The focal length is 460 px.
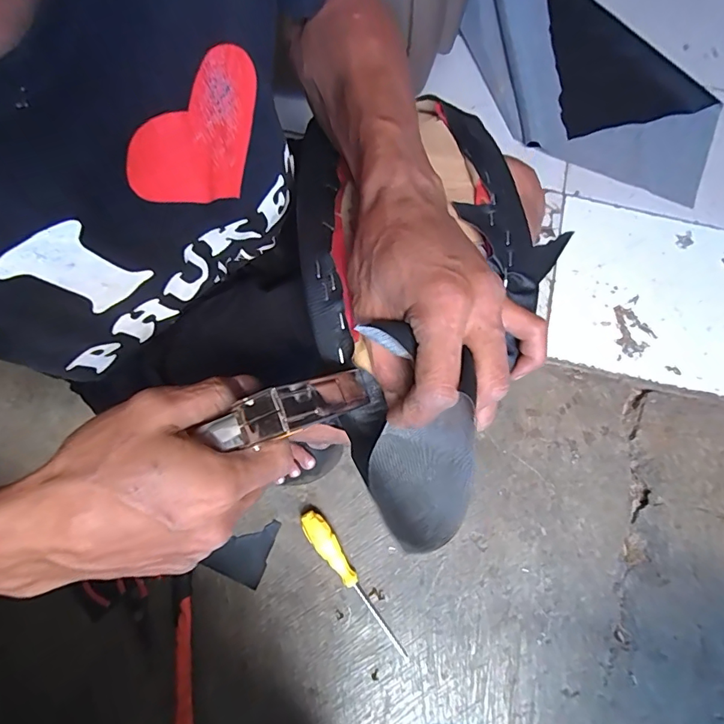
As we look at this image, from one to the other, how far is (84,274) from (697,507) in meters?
0.788

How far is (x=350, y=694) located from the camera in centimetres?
57.8

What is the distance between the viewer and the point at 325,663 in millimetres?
586

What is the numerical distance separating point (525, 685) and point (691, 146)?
2.950 ft

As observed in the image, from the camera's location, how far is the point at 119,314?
0.324 metres

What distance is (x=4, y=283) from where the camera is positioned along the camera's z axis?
23.5cm

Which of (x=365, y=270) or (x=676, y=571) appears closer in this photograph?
(x=365, y=270)

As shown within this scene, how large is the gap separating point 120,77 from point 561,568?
695mm

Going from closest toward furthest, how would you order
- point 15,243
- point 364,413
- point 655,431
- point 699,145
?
1. point 15,243
2. point 364,413
3. point 655,431
4. point 699,145

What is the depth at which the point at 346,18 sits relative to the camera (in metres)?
0.319

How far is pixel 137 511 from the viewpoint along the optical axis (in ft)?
0.696

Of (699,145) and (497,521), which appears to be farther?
(699,145)

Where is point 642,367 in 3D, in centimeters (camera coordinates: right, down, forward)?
(42.6, 0.9, 70.2)

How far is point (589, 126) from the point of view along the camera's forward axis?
2.659ft

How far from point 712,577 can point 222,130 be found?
784 millimetres

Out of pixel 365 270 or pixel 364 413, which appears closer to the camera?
pixel 365 270

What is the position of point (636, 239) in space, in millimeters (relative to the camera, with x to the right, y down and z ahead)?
(448, -201, 756)

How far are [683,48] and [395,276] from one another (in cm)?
100.2

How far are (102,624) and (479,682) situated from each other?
48.0 centimetres

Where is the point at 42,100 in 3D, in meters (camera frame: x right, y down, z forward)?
(-0.125, -0.102, 0.180)

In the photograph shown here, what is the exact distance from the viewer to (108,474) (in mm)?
209

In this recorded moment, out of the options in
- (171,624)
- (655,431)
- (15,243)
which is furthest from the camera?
(655,431)

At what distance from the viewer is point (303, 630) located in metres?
0.595
